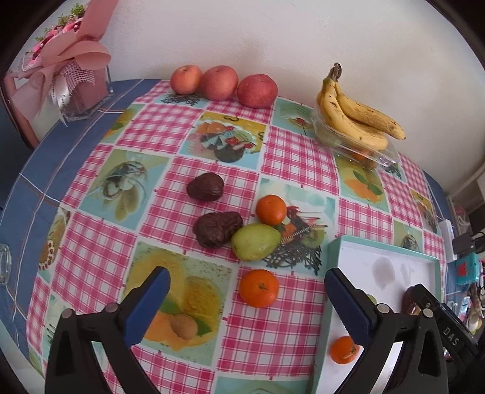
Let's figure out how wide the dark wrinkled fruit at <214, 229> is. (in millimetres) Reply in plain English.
A grasp on the dark wrinkled fruit at <214, 229> requires a jaw opening of about 32 millimetres.
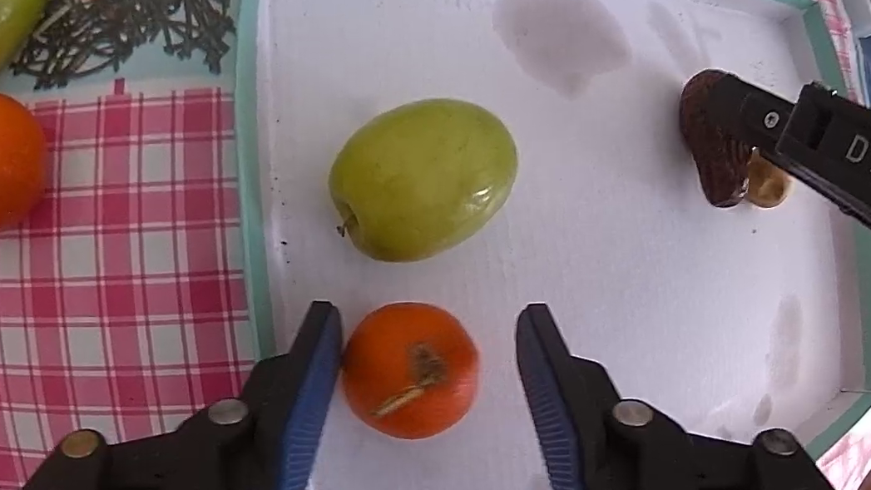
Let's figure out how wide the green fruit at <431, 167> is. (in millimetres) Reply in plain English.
A grasp on the green fruit at <431, 167> requires a jaw opening of about 46 millimetres.
